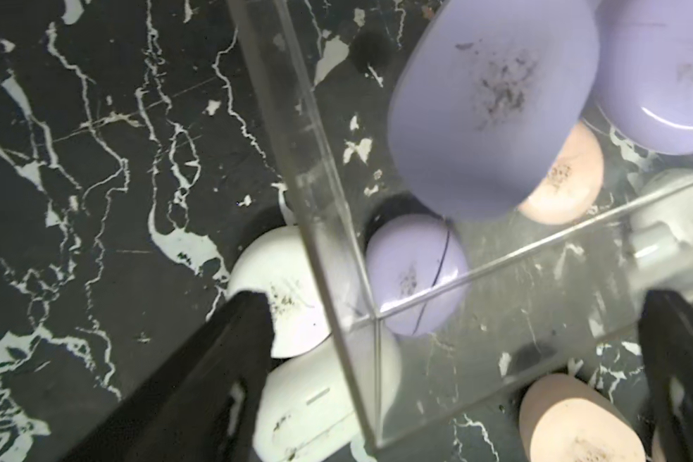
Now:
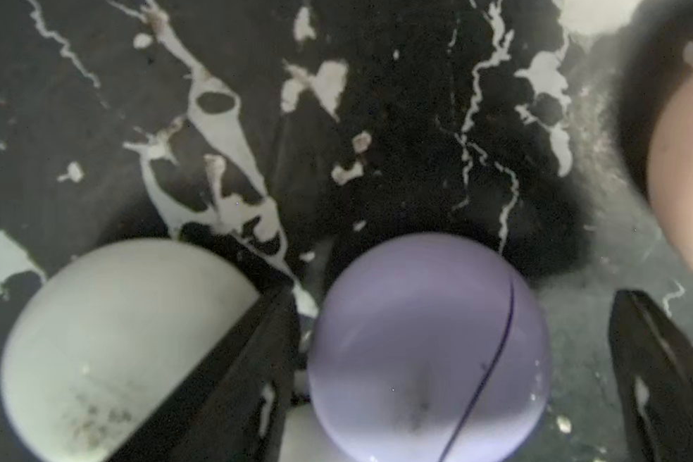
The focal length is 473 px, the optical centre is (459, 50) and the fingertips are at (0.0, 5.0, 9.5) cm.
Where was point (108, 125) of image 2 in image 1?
[266, 175]
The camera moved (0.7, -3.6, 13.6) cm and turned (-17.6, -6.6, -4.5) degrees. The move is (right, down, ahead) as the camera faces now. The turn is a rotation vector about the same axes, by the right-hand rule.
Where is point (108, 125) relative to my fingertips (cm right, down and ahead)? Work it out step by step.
Same point in image 1: (266, 175)
Lens distortion: small
Without the rotation = (266, 175) rotated by (17.6, 6.6, 4.5) degrees = (329, 13)
Parallax in x = 329 − 108 = 221 px
Pixels from centre = 329 − 459 = -130 px
Depth = (focal length × move right − pixels from centre × move ahead) ÷ parallax = (473 × 0.7 − (-130) × 13.6) ÷ 221 = (331.1 − (-1768)) ÷ 221 = 2099.1 ÷ 221 = 9.5 cm
Right of the camera = (x − centre x) × depth ÷ focal length = (108 − 459) × 9.5 ÷ 473 = -7.0 cm
Down from the camera = (y − centre y) × depth ÷ focal length = (125 − 50) × 9.5 ÷ 473 = 1.5 cm
From the fingertips = (right, down, depth) − fingertips = (-7.0, 1.5, 9.5) − (0.0, 5.0, 9.5) = (-7.0, -3.5, 0.0) cm
Between the fingers? no
